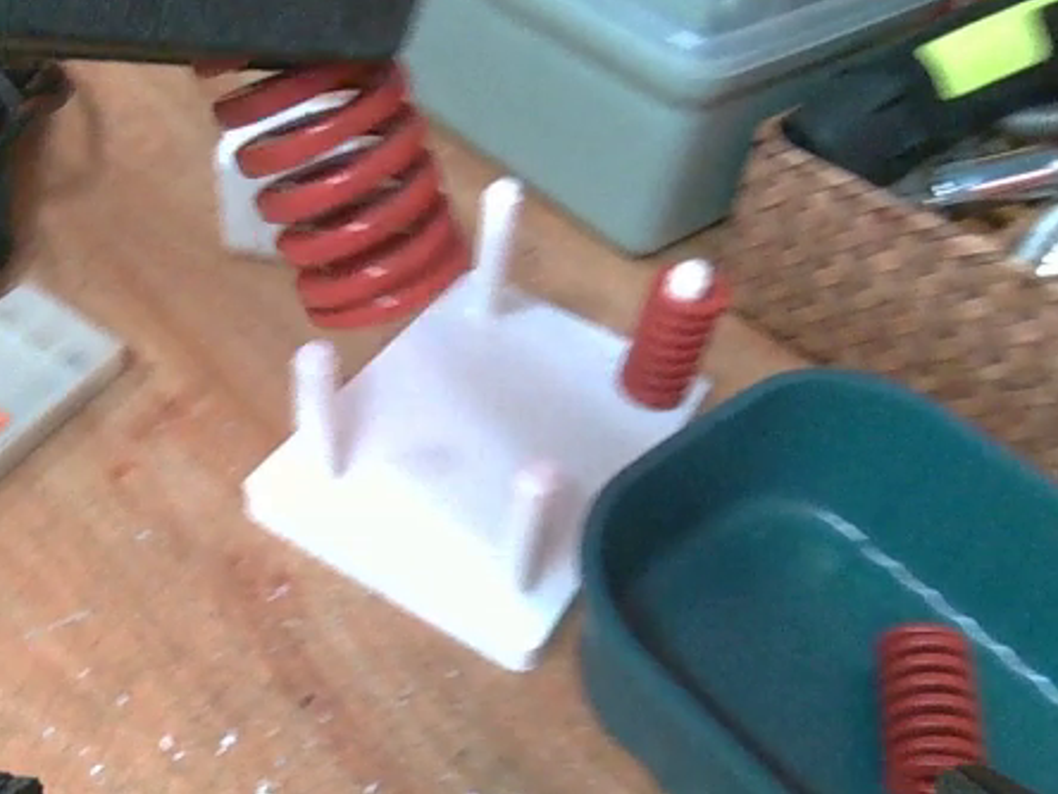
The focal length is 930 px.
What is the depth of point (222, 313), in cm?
40.6
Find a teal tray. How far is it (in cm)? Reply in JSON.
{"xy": [828, 511], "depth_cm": 35.8}
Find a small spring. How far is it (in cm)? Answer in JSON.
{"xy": [932, 726], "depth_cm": 28.4}
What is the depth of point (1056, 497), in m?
0.299
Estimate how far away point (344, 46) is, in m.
0.116
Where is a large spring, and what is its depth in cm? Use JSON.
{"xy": [372, 237], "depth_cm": 13.5}
